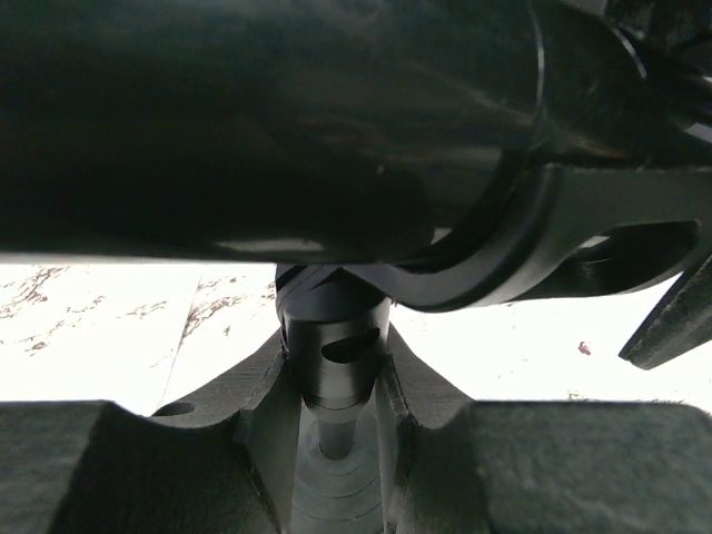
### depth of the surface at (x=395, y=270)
7.4cm

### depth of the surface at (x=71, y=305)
27.6cm

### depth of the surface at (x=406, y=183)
5.6cm

